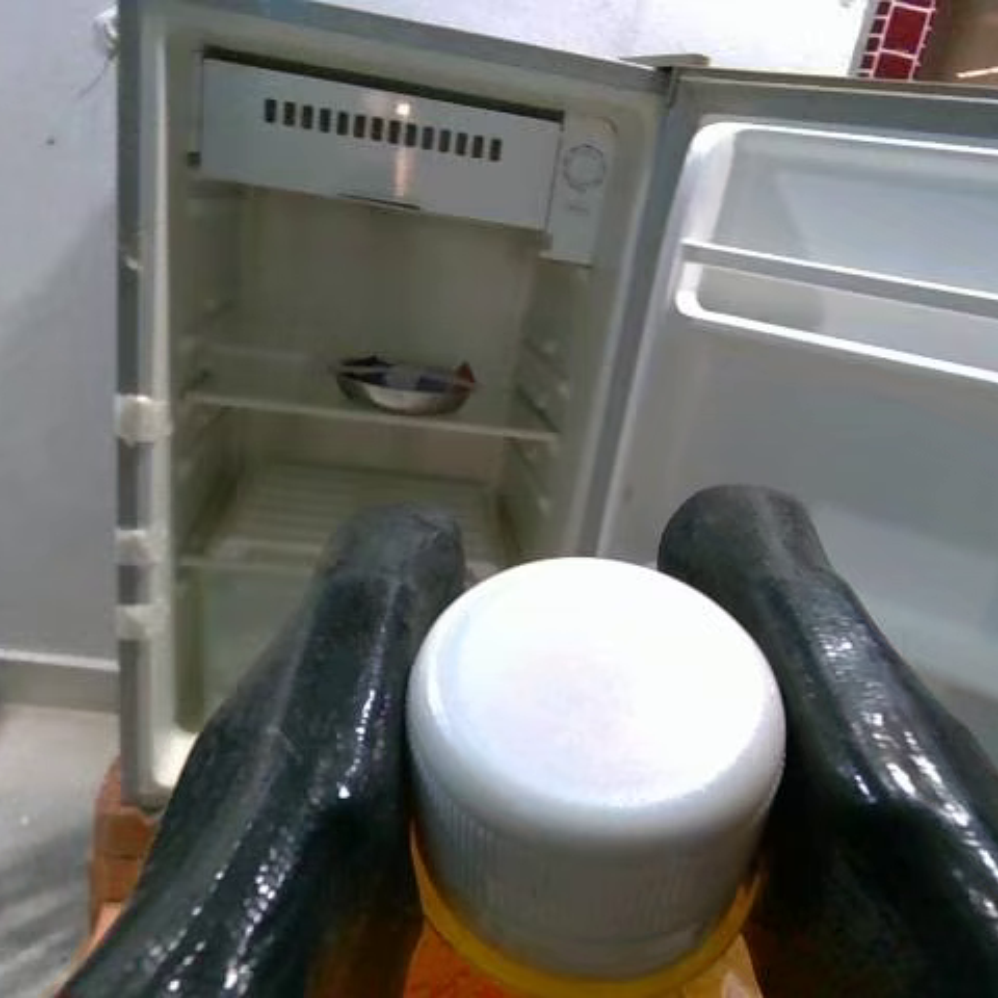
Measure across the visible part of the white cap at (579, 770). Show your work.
True size ≈ 2.8 cm
Opposite edges: (412, 770), (782, 770)
Size in pixels = 782 − 412 = 370 px
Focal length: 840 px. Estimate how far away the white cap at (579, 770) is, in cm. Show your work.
Distance = focal length × true size ÷ size in pixels = 840 × 2.8 ÷ 370 = 6.4 cm
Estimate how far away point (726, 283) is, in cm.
61.3
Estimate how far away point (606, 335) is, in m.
0.783
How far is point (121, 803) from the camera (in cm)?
88.1
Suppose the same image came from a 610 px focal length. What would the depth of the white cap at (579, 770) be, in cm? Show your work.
Distance = focal length × true size ÷ size in pixels = 610 × 2.8 ÷ 370 = 4.6 cm
